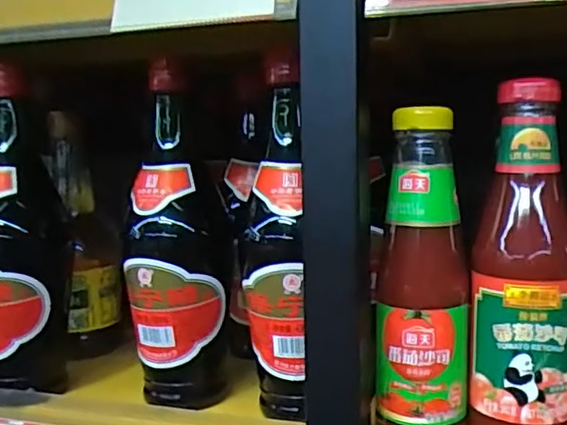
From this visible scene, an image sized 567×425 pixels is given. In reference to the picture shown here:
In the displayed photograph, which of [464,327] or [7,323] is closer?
[464,327]

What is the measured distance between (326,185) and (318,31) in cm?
7.5

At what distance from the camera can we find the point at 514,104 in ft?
1.04

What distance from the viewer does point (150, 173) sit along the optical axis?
1.314ft

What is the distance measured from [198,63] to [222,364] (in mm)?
220

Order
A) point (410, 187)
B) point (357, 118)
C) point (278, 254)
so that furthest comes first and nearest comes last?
point (278, 254) → point (410, 187) → point (357, 118)

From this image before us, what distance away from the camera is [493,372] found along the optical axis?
322 mm

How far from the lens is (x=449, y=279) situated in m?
0.33

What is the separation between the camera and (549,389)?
1.023ft

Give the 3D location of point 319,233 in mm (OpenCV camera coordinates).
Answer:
(18, 11, 308)

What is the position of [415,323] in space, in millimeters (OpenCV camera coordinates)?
(71, 60, 324)

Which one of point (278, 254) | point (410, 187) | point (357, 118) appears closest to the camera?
point (357, 118)

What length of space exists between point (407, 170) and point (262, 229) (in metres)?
0.10

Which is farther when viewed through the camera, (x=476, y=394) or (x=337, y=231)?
(x=476, y=394)

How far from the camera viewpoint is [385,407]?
0.34m

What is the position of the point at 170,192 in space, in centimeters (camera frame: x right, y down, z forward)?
(-7.2, -1.3, 39.2)

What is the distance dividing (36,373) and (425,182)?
11.96 inches

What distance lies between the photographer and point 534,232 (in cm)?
31.7

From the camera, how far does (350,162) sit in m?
0.30

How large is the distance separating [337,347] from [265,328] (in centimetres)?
7.0

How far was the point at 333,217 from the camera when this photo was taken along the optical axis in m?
0.30

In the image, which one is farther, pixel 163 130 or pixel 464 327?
pixel 163 130
